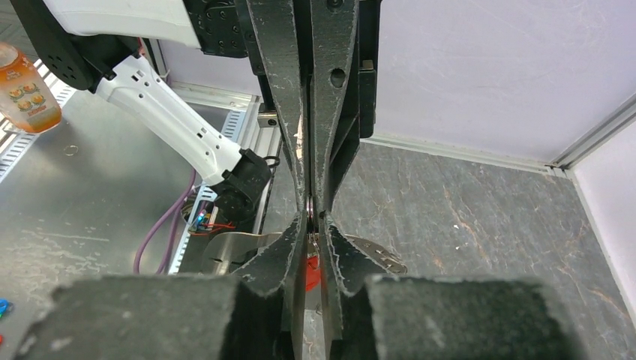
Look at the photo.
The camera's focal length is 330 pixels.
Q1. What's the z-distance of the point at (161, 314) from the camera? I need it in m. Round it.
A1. 0.03 m

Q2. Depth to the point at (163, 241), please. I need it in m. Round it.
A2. 0.55 m

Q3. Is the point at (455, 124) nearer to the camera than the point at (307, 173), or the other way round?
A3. the point at (307, 173)

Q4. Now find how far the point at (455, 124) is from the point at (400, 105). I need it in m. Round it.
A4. 0.15 m

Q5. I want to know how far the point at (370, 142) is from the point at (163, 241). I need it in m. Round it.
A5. 0.47 m

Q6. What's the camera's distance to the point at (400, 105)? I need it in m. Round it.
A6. 0.75 m

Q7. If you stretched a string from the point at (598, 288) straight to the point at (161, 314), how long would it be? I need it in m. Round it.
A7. 0.84 m

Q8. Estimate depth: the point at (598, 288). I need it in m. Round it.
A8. 0.62 m

